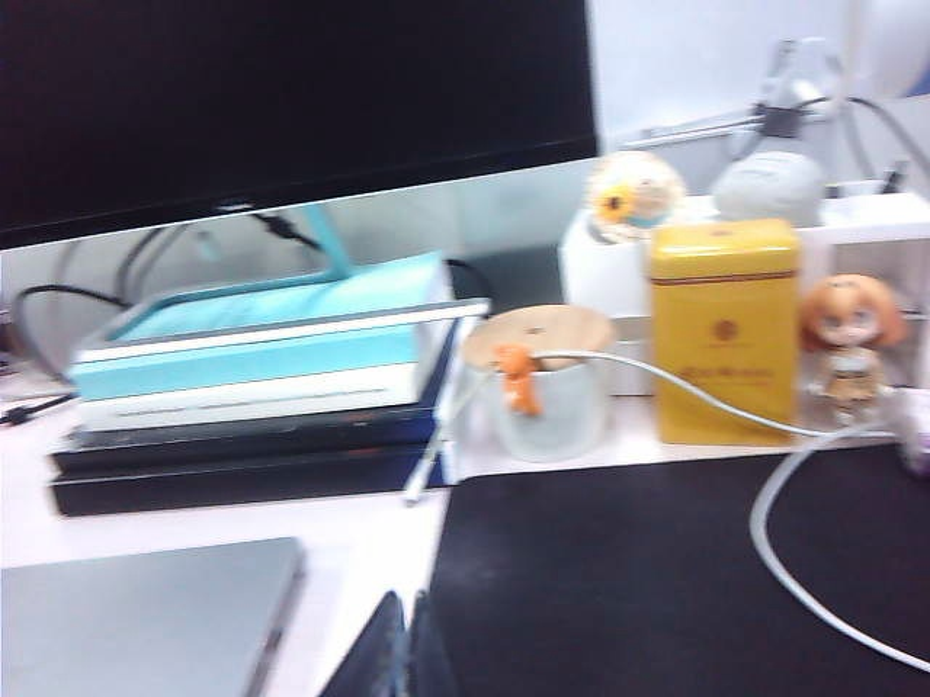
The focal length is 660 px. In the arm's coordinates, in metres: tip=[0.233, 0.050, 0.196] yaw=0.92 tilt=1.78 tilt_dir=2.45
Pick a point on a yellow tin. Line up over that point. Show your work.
Yellow tin: pixel (725, 327)
Going straight down, the gripper lands: below the picture
Error right in the picture ≈ 0.144 m
Error up in the picture ≈ 0.302 m
Picture right, in the arm's axes = (cos(yaw), sin(yaw)) = (cos(0.92), sin(0.92)) = (0.606, 0.796)
Picture up, in the arm's axes = (-sin(yaw), cos(yaw)) = (-0.796, 0.606)
Move = error right · picture right + error up · picture up = 0.144 · (0.606, 0.796) + 0.302 · (-0.796, 0.606) = (-0.153, 0.298) m
Target = tip + move = (0.233, 0.050) + (-0.153, 0.298) = (0.080, 0.348) m
Distance to move = √((-0.153)² + 0.298²) = 0.335 m
Lined up to begin with (within 0.02 m)? 0.335 ≥ 0.02, so no
